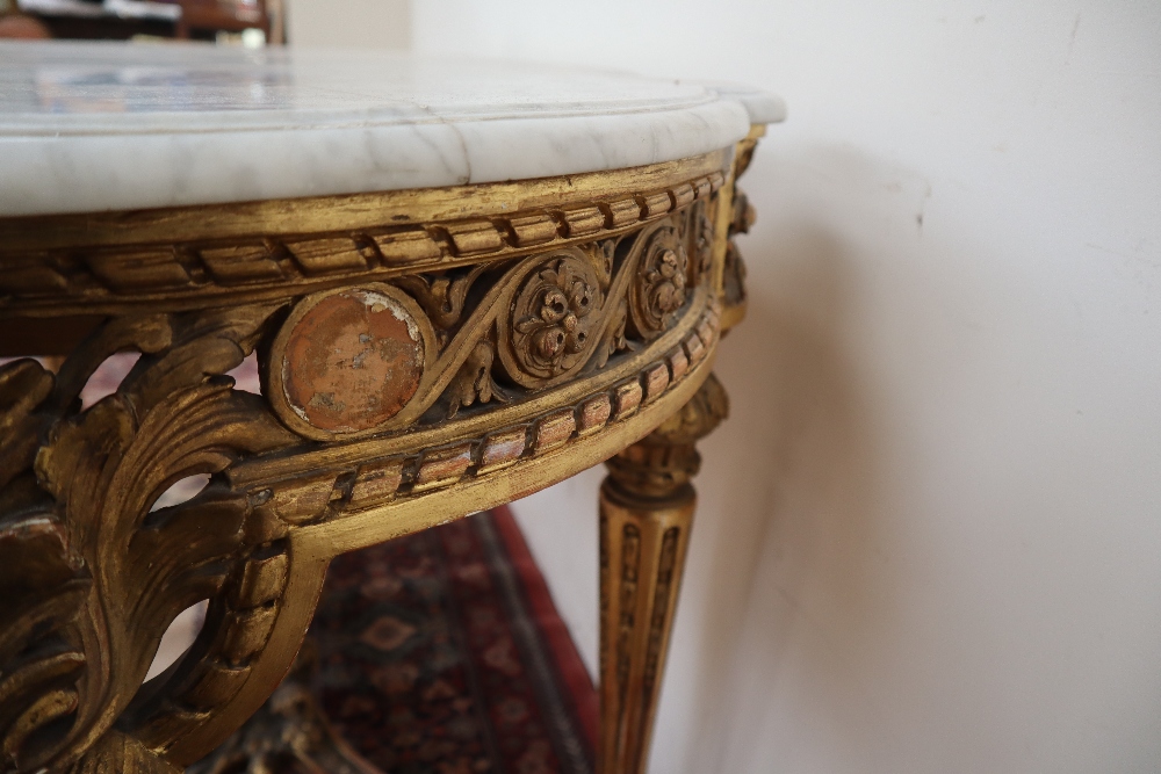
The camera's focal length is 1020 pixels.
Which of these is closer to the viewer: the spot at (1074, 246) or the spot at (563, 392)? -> The closer one is the spot at (563, 392).
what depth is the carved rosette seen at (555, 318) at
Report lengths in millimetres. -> About 424 mm from the camera.
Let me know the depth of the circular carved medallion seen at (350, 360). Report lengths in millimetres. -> That's 372 mm.
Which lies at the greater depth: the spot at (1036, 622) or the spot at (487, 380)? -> The spot at (1036, 622), by depth.
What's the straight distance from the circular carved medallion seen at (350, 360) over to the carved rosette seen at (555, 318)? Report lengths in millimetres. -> Just about 92 mm.
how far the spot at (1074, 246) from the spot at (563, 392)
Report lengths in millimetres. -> I'd say 283 mm.
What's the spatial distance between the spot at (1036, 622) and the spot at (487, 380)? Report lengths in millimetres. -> Around 355 mm, point to point.
